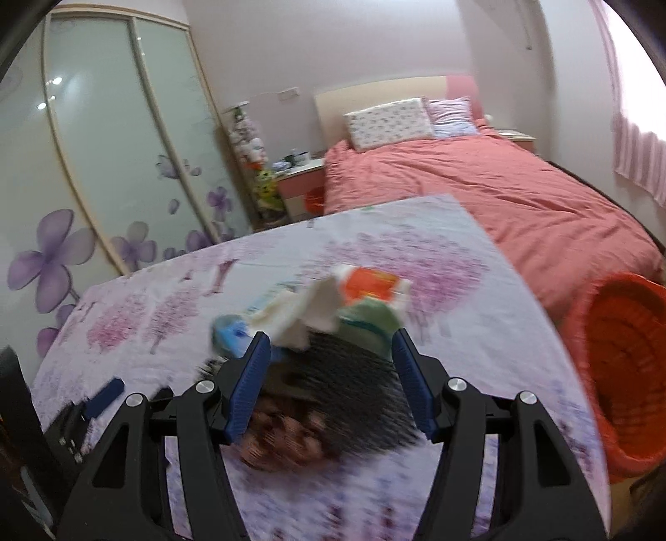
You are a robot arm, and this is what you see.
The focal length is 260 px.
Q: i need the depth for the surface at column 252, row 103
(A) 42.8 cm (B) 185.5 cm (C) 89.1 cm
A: (B) 185.5 cm
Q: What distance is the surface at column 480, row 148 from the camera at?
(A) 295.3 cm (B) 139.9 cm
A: (B) 139.9 cm
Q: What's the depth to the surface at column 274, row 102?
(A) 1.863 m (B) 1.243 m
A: (A) 1.863 m
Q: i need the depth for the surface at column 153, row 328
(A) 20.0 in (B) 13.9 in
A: (B) 13.9 in
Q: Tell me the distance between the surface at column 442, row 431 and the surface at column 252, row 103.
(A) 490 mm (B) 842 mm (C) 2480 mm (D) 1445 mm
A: (C) 2480 mm
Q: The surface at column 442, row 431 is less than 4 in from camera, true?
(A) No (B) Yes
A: (B) Yes
